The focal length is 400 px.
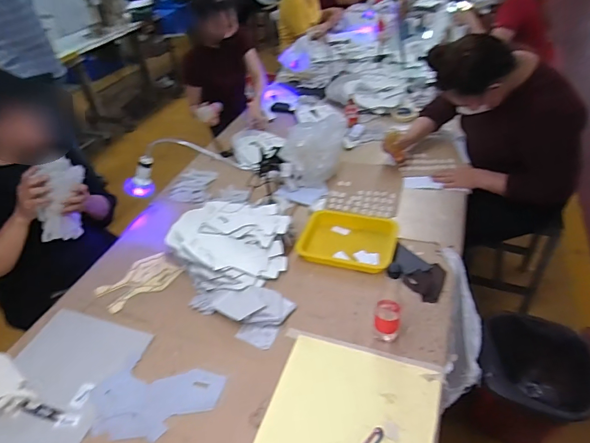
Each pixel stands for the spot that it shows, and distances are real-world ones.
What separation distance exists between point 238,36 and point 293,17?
879mm

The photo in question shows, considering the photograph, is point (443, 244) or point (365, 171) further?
point (365, 171)

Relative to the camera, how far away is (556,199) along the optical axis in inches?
53.26

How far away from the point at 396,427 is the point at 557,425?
1039 millimetres

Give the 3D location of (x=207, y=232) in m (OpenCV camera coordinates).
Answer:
(-0.233, 0.029, 1.055)

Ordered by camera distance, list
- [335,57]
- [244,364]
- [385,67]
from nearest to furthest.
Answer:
[244,364] < [385,67] < [335,57]

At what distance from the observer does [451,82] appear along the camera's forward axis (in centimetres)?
108.9

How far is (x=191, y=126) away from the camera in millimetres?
2498

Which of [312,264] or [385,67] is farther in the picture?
[385,67]

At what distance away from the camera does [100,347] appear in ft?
2.96

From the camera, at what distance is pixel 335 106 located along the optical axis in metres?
1.71

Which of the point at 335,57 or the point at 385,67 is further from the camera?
the point at 335,57

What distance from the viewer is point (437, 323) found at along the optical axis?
0.89m

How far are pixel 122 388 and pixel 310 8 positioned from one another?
2.25 meters

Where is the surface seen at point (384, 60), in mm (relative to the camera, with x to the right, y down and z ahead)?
(410, -739, 1828)

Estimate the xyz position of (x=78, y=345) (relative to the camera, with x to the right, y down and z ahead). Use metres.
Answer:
(-0.496, 0.285, 0.908)

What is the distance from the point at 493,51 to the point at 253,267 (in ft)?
2.72

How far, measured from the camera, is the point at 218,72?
159.0 cm

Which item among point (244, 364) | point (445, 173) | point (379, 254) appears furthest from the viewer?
point (445, 173)

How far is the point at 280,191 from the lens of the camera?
133.1 cm

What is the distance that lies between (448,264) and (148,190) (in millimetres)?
861

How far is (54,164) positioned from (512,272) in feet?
6.17

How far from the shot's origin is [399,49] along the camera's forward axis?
178.9 centimetres
